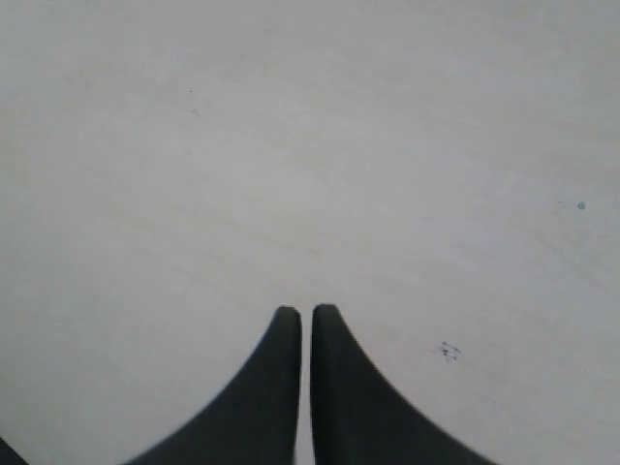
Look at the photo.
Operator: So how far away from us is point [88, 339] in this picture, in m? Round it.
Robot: Somewhere near 0.41 m.
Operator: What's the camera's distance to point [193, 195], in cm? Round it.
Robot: Around 42 cm.
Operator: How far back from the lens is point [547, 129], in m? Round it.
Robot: It's about 0.34 m away.
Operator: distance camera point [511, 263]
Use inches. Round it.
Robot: About 12 in from the camera.
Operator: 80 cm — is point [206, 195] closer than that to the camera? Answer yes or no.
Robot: Yes.
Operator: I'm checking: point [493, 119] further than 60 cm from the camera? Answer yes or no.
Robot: No.
